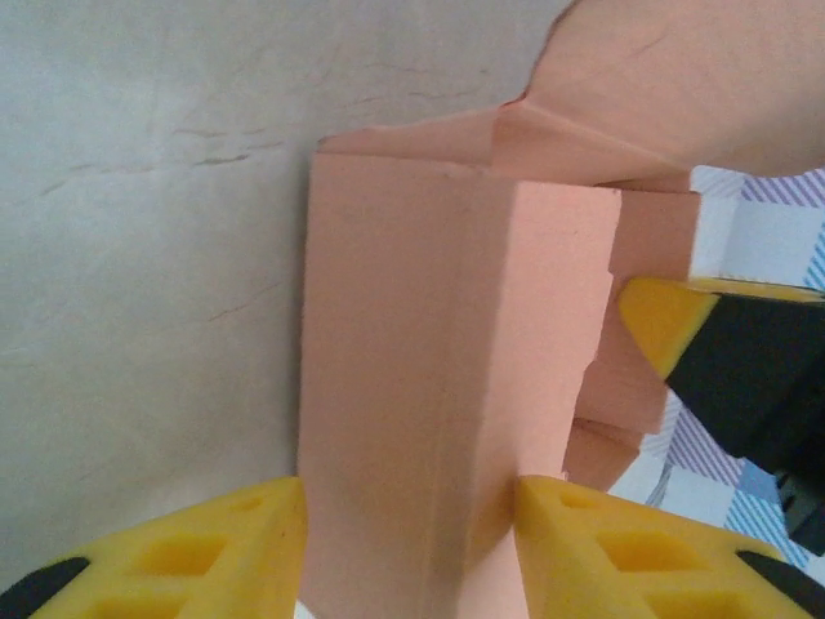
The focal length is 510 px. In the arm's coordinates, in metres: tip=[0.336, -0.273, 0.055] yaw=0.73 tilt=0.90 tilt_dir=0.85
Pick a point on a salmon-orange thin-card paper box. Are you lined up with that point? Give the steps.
Salmon-orange thin-card paper box: pixel (471, 361)
Going straight down, the gripper lands at: (409, 502)
Error right in the picture ≈ 0.003 m
Error up in the picture ≈ 0.031 m
Picture right, in the arm's axes = (cos(yaw), sin(yaw)) = (cos(0.73), sin(0.73)) = (0.745, 0.667)
Picture up, in the arm's axes = (-sin(yaw), cos(yaw)) = (-0.667, 0.745)
Move = error right × picture right + error up × picture up = 0.003 × (0.745, 0.667) + 0.031 × (-0.667, 0.745) = (-0.018, 0.025) m
Goal = tip + move = (0.336, -0.273) + (-0.018, 0.025) = (0.318, -0.248) m
Distance to move = √((-0.018)² + 0.025²) = 0.031 m
Lined up (within 0.02 m)? 0.031 ≥ 0.02, so no
